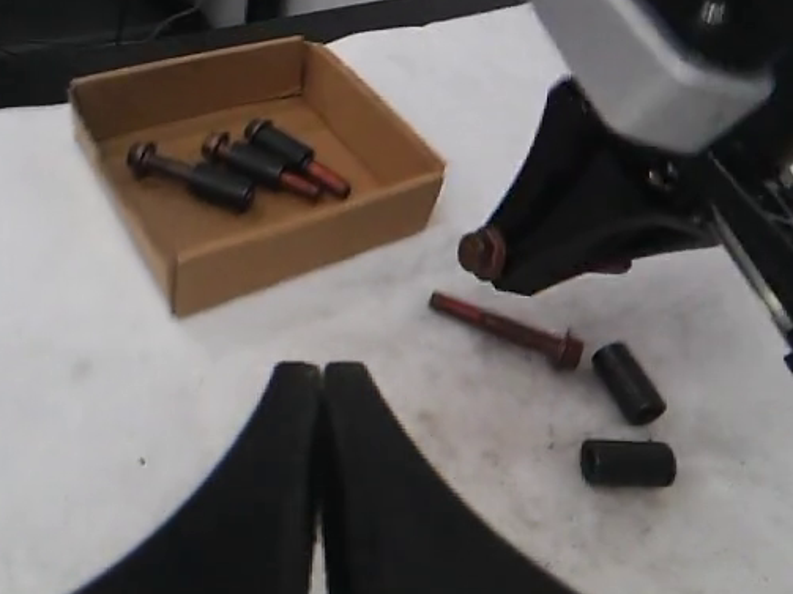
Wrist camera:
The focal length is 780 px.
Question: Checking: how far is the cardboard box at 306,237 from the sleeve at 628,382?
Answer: 0.159 meters.

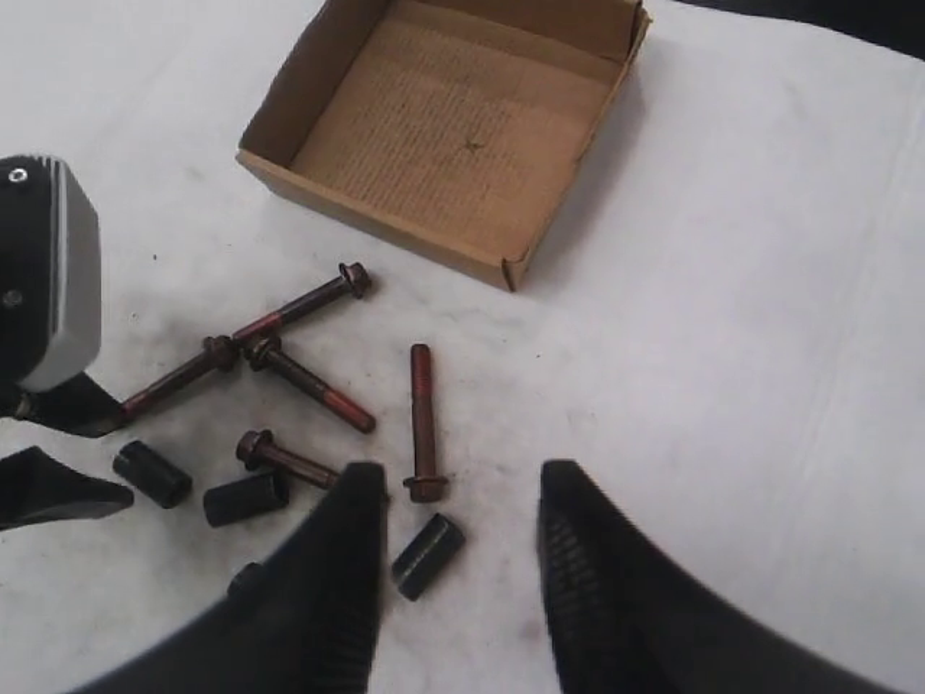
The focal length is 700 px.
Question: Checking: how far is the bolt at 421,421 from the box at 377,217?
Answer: 0.098 meters.

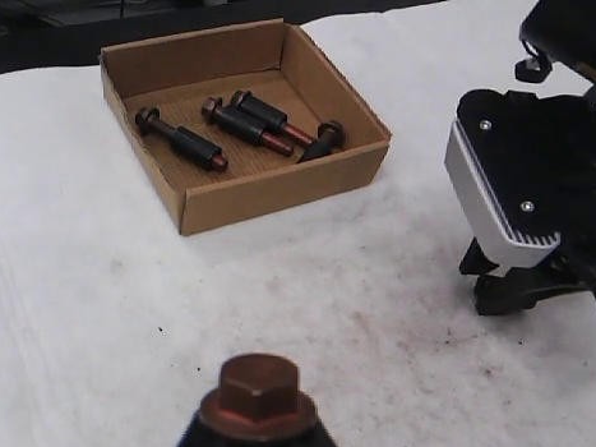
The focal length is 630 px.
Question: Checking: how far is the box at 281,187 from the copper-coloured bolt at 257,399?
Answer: 0.317 meters.

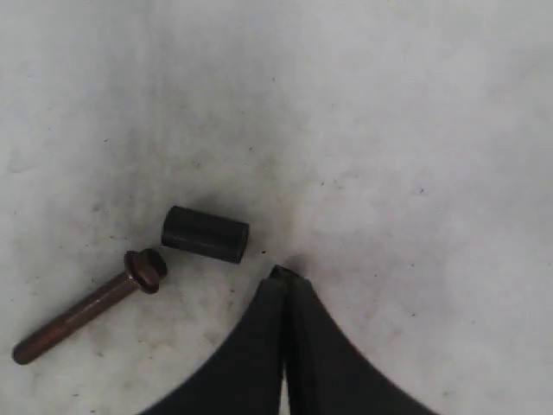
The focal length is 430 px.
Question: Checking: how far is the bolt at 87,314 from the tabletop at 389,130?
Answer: 0.154 meters.

